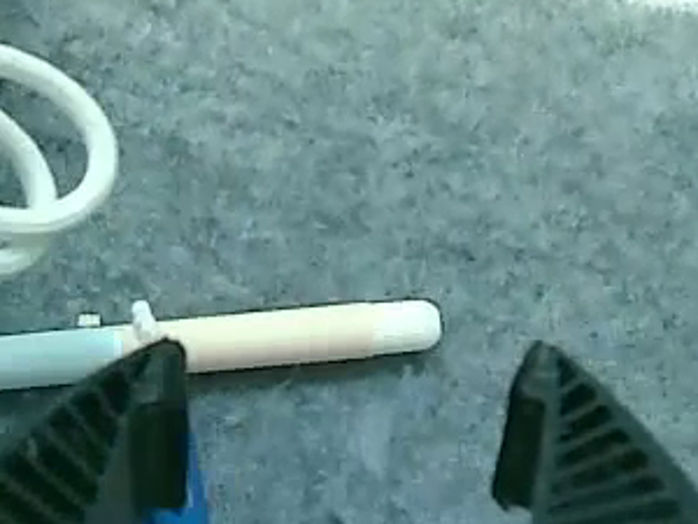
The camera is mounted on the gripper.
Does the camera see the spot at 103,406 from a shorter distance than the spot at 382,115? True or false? True.
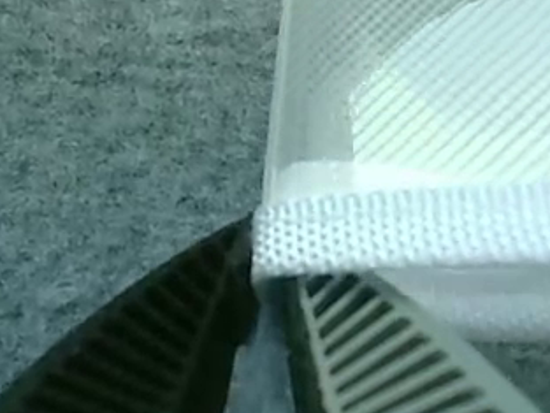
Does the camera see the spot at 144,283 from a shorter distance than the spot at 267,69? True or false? True.
